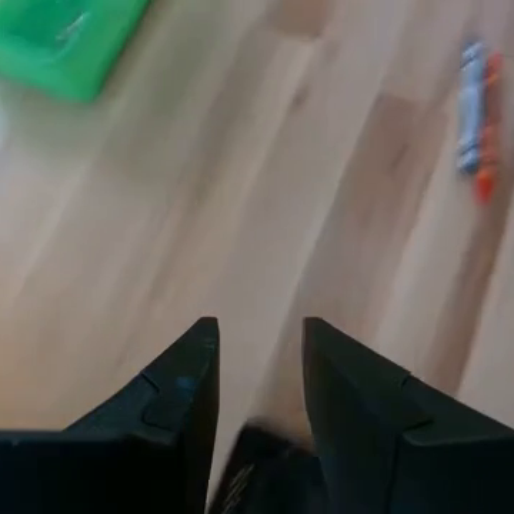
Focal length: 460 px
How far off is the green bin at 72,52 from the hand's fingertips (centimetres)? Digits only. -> 18.8
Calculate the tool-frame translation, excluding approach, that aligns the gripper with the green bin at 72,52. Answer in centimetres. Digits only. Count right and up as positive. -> [-8.5, +7.5]
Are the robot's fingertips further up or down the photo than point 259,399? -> up
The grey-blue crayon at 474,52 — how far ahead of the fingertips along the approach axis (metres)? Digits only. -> 0.200
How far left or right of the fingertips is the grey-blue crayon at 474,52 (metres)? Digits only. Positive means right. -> +0.138
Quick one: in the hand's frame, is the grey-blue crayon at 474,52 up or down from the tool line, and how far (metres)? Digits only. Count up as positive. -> +0.079
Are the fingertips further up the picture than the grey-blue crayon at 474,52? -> no
